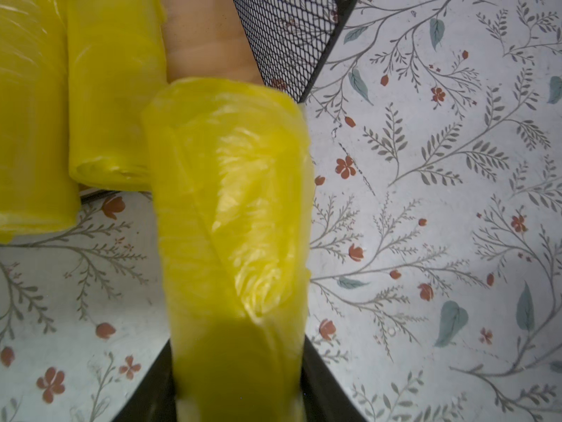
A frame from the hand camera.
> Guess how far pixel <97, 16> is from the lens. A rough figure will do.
11 centimeters
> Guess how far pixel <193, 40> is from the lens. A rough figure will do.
16 centimeters
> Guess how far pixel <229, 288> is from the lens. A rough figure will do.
6 centimeters
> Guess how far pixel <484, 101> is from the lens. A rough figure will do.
22 centimeters
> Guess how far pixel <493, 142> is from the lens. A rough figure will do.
22 centimeters
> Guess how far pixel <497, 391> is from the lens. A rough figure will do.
18 centimeters
